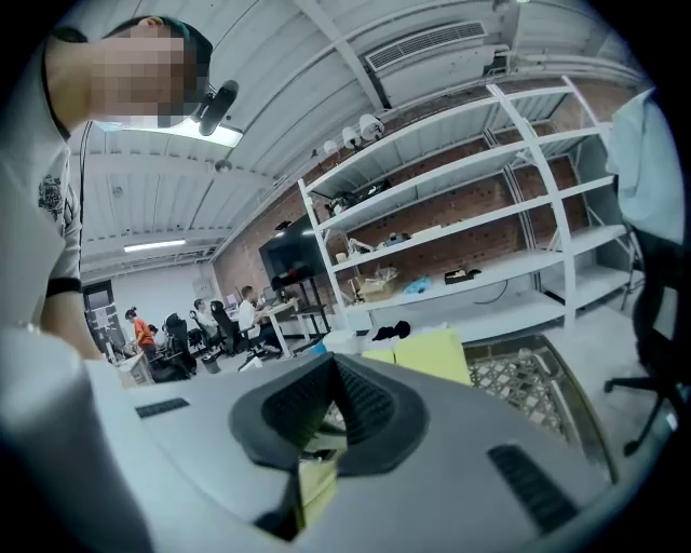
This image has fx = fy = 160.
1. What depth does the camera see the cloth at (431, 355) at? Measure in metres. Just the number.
0.37
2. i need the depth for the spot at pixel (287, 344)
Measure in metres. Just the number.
2.72
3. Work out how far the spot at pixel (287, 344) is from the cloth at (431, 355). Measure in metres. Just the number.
2.79
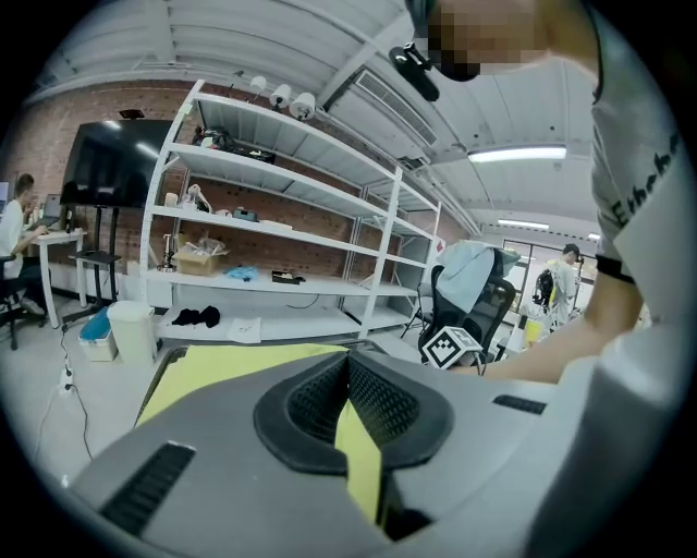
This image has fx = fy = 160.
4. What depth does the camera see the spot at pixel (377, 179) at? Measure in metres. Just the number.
1.72
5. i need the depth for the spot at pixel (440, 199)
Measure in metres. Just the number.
3.00
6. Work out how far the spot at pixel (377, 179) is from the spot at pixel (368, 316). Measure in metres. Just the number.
1.57
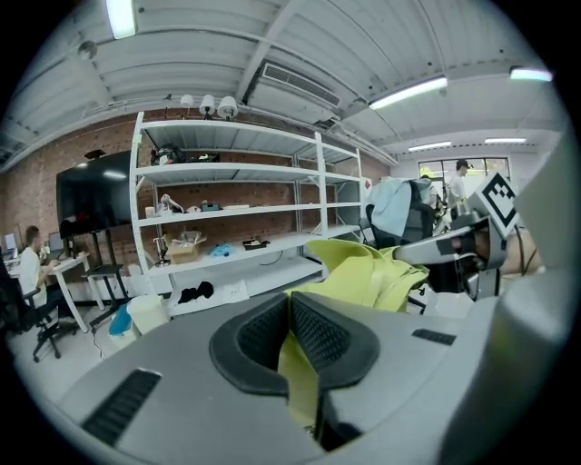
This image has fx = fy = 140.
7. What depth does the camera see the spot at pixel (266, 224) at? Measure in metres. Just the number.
2.03
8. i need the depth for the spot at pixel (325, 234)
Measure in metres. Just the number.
1.77
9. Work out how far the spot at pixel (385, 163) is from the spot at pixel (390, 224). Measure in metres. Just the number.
5.09
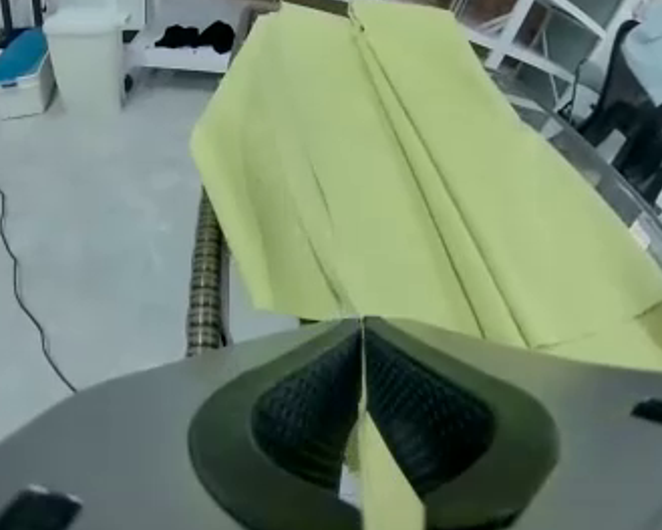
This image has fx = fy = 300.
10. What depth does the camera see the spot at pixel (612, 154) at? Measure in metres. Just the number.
0.76
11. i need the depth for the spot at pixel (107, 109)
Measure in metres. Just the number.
0.99
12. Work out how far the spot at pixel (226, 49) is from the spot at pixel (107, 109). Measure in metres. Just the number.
0.60
